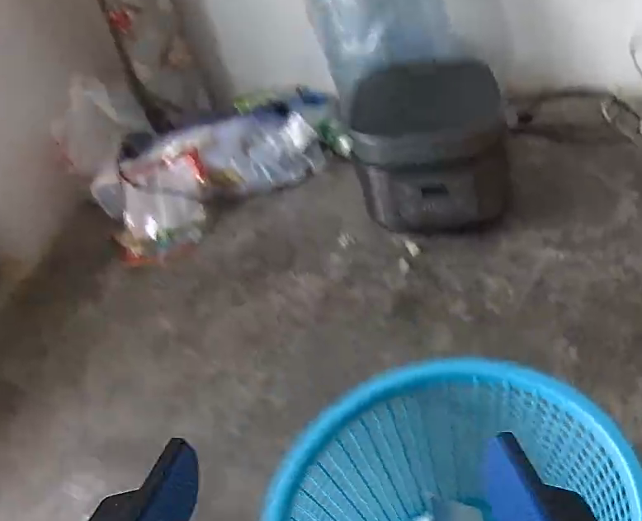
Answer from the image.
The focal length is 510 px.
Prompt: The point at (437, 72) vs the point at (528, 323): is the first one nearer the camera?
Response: No

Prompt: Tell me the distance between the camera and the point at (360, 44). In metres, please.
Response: That's 0.930 metres.

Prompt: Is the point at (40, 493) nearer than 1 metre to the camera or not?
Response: Yes

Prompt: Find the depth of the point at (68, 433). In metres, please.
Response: Roughly 0.724 metres from the viewpoint.

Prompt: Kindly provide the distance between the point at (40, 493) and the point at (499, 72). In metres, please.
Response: About 1.273 metres, straight-line.

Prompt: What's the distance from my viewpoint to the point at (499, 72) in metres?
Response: Looks like 1.105 metres.

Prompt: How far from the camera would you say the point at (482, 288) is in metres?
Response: Depth: 0.709 metres.

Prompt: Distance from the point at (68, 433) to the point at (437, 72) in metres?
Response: It comes to 0.865 metres.

